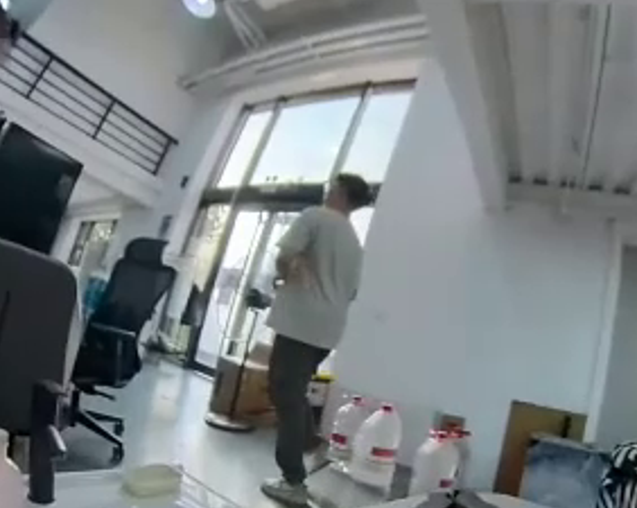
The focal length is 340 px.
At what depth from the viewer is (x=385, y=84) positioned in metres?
4.73

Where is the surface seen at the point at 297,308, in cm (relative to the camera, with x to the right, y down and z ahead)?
(-10.8, 25.8, 169.3)

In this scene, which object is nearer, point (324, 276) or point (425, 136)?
point (324, 276)

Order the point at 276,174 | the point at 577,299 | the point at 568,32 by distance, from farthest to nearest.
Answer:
the point at 276,174
the point at 577,299
the point at 568,32

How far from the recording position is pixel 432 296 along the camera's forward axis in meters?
2.87

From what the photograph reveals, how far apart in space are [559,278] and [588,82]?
5.113 feet

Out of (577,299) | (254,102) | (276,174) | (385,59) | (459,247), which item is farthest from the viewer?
(254,102)

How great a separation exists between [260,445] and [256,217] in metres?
3.27

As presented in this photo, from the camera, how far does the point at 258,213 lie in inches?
195.82

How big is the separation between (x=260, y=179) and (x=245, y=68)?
1.99m

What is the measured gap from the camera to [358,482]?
188.0cm

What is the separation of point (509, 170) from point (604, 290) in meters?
1.33

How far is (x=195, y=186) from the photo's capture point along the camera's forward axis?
5654mm

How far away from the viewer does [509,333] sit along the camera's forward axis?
239.7 centimetres

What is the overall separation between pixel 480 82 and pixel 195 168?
16.148ft

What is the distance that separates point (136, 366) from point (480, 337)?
2404 mm

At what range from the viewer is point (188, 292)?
5.04m

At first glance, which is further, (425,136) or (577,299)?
(425,136)

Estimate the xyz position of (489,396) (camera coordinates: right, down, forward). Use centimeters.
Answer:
(130.6, 112.0, 229.8)

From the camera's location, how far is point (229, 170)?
5.79 metres

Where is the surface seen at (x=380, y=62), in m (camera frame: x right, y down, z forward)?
(0.684, -2.604, 4.460)

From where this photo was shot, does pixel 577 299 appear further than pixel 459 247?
No

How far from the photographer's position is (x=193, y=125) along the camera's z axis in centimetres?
640.3
